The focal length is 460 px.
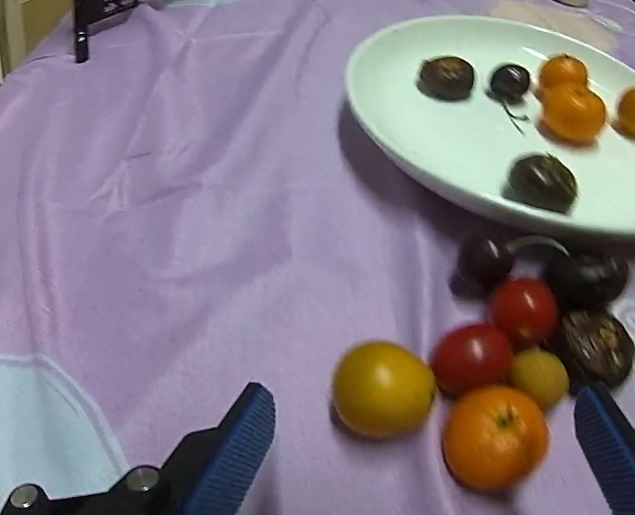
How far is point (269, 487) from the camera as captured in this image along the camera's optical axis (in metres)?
0.151

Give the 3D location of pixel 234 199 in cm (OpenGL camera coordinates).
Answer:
(-4.6, 3.1, -24.4)

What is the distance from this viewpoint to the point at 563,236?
7.55 inches

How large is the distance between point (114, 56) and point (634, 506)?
20.05 inches

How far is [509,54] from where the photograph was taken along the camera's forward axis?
1.095 feet

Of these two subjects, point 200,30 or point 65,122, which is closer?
point 65,122

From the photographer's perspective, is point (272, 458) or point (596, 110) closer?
point (272, 458)

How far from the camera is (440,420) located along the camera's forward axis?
0.524 feet

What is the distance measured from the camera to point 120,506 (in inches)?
2.77

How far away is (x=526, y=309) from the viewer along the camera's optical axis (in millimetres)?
166

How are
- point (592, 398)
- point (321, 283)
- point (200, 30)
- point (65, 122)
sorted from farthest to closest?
1. point (200, 30)
2. point (65, 122)
3. point (321, 283)
4. point (592, 398)

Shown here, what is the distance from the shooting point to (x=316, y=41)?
0.369 m

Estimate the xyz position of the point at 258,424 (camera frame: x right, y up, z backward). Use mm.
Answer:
(-16, -41, -110)

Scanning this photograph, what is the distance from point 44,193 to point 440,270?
25.5cm

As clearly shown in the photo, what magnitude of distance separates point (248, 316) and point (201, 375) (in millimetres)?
34

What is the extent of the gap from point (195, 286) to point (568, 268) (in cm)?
16.7

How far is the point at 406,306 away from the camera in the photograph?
19.5 centimetres

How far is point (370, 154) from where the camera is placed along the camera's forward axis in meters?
0.267

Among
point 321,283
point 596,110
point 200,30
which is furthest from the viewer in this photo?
point 200,30

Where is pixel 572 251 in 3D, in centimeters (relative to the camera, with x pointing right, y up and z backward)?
(11.3, 0.3, -18.1)

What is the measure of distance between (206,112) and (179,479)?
269 mm

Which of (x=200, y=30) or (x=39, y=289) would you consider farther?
(x=200, y=30)

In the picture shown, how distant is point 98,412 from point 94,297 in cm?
6.2
